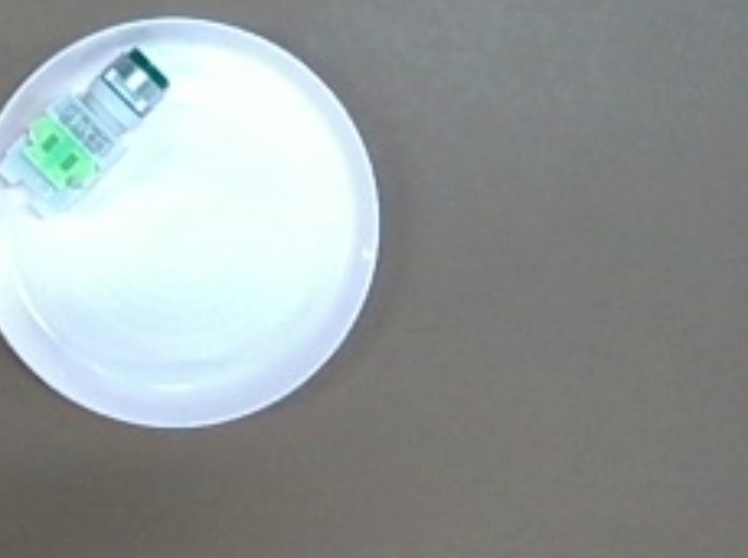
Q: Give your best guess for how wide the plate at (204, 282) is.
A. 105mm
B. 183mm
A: B
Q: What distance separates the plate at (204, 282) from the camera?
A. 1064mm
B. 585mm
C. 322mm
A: B
